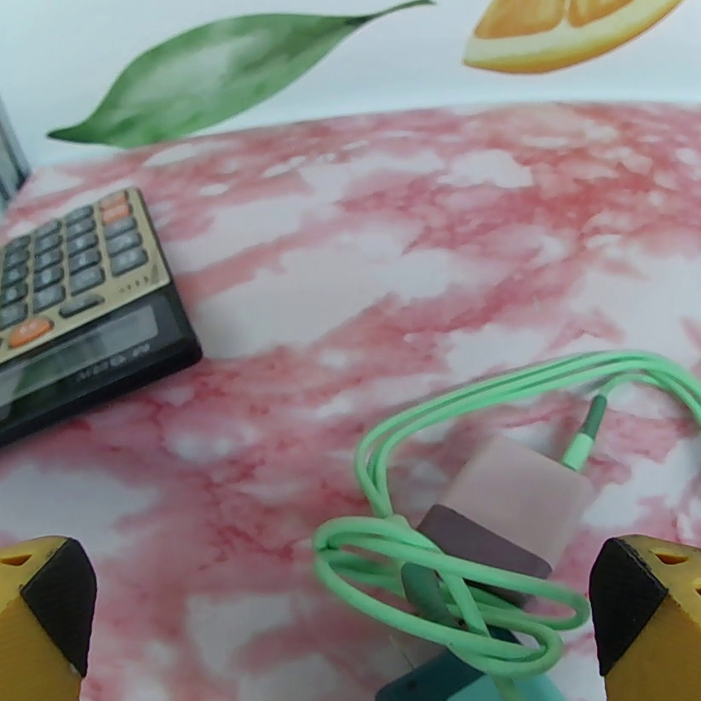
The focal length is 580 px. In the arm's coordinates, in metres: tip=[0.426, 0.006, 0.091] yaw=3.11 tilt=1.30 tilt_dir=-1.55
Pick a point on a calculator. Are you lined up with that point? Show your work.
Calculator: pixel (65, 319)
Going straight down, the gripper lands at: (354, 651)
Offset right in the image ≈ -0.119 m
Offset up in the image ≈ 0.130 m
Image right, in the arm's axes = (cos(yaw), sin(yaw)) = (cos(3.11), sin(3.11)) = (-1.000, 0.032)
Image up, in the arm's axes = (-sin(yaw), cos(yaw)) = (-0.032, -1.000)
Move = offset right × image right + offset up × image up = -0.119 × (-1.000, 0.032) + 0.130 × (-0.032, -1.000) = (0.115, -0.134) m
Target = tip + move = (0.426, 0.006) + (0.115, -0.134) = (0.541, -0.128) m
Distance to move = √(0.115² + (-0.134)²) = 0.177 m
Lined up (within 0.02 m)? 0.177 ≥ 0.02, so no
